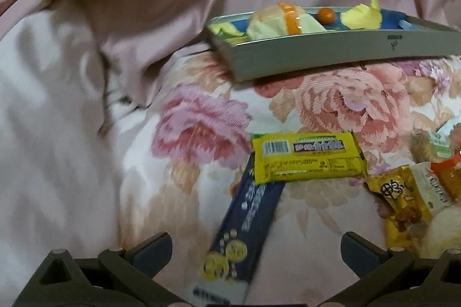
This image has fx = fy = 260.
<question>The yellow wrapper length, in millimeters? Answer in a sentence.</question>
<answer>I make the yellow wrapper about 106 millimeters.</answer>
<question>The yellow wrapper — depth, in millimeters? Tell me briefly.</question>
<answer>240 millimeters or so.</answer>
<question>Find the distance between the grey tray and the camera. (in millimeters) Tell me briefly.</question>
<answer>232 millimeters or so.</answer>
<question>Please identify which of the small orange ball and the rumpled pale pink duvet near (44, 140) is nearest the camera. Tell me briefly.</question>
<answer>The rumpled pale pink duvet, I think.</answer>
